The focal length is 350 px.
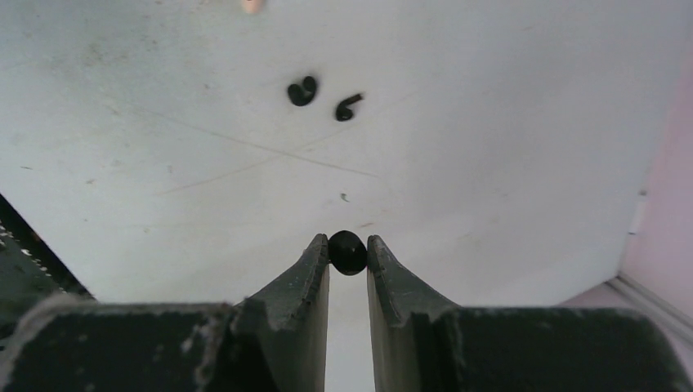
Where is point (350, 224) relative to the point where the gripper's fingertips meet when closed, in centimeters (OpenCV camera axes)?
(0.2, 1.2, 22.9)

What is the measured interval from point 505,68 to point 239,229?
0.30m

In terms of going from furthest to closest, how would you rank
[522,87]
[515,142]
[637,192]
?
[637,192] > [515,142] > [522,87]

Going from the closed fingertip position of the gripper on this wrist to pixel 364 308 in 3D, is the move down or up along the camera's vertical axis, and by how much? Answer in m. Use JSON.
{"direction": "down", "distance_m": 0.125}

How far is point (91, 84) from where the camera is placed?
24.4cm

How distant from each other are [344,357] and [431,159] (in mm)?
301

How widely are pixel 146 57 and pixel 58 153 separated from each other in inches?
3.88

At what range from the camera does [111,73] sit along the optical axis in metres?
0.24

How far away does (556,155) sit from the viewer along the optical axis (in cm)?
43.3

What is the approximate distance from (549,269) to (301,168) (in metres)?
0.45

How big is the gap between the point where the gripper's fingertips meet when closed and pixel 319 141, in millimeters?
186

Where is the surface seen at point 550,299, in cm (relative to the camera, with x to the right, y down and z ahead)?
(34.6, 17.8, 60.2)

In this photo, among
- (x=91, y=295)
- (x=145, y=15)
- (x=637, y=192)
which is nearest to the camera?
(x=145, y=15)

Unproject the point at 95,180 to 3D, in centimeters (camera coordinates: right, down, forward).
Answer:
(-20.0, -1.3, 27.4)

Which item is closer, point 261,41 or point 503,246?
point 261,41

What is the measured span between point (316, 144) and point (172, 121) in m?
0.12

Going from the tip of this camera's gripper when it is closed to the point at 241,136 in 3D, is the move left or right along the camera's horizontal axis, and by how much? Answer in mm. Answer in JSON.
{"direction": "left", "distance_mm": 90}

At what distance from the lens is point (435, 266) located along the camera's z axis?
45.7 centimetres

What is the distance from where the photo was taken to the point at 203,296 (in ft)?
1.18

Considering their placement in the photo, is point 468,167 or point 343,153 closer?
point 343,153

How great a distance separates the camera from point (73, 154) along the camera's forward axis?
0.26 metres

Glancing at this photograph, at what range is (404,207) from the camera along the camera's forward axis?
1.287ft

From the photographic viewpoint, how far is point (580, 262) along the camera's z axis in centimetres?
57.8

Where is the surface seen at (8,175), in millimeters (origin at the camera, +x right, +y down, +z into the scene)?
(-248, -15, 254)

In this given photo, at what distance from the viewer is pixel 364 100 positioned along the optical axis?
31.5cm

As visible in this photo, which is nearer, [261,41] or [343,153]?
[261,41]

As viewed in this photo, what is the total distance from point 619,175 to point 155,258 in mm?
596
